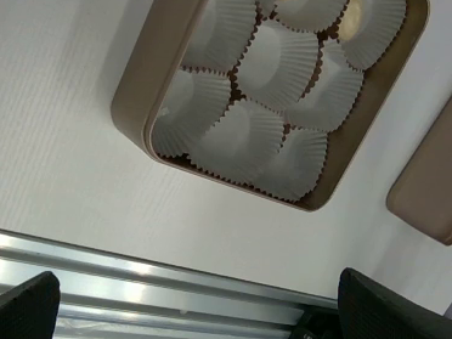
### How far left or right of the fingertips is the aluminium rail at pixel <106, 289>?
76 millimeters to the left

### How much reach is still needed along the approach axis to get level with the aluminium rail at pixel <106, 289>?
123 millimeters

